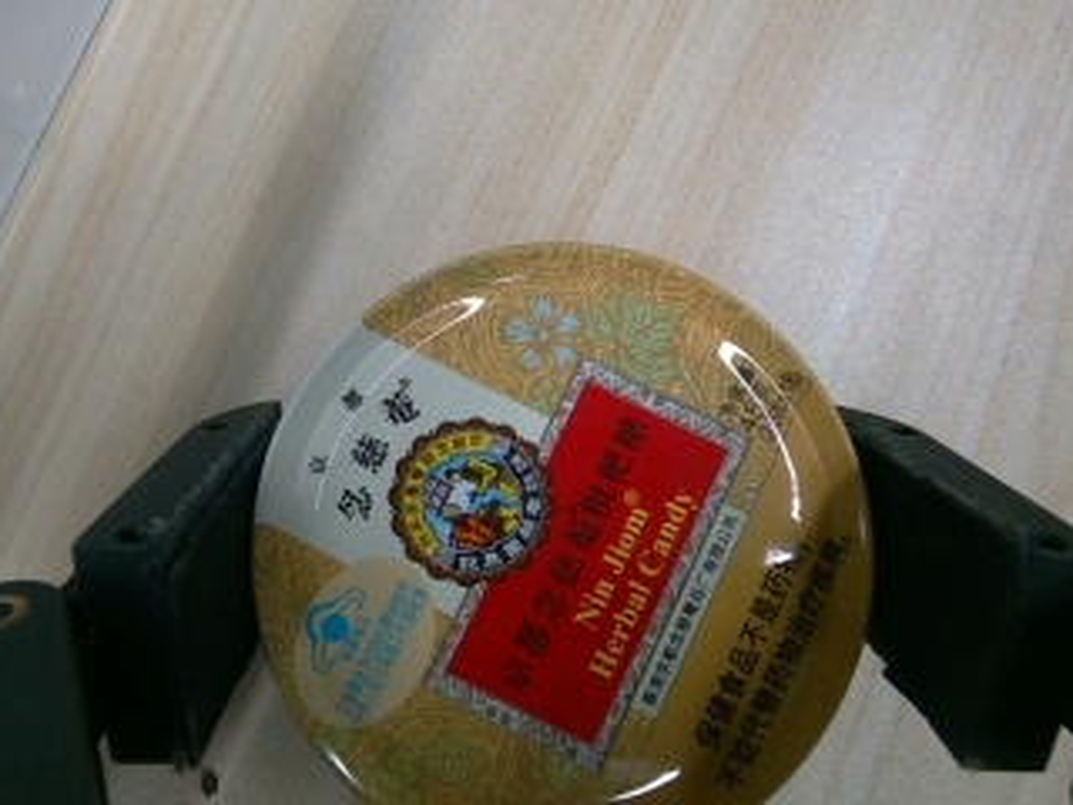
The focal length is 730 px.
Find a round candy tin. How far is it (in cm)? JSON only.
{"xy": [565, 548], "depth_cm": 7.7}
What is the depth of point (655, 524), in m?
0.076
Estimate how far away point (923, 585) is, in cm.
7.7
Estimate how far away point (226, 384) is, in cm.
10.8
